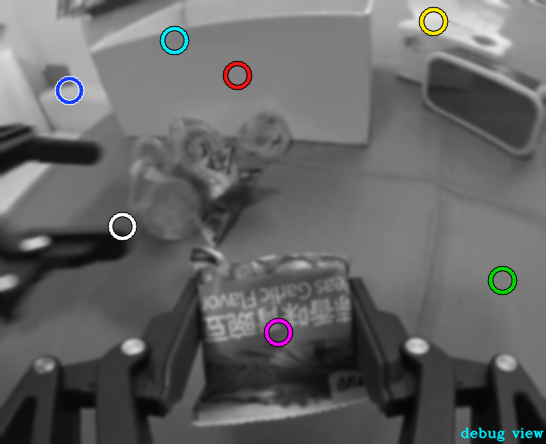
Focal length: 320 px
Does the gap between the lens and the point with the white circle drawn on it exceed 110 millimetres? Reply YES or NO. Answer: YES.
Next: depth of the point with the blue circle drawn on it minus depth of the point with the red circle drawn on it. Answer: Roughly 704 millimetres.
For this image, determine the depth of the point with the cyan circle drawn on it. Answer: Roughly 236 millimetres.
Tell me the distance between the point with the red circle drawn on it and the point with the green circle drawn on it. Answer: Roughly 262 millimetres.
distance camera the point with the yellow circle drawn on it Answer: Roughly 288 millimetres.
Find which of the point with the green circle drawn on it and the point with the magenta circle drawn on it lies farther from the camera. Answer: The point with the green circle drawn on it.
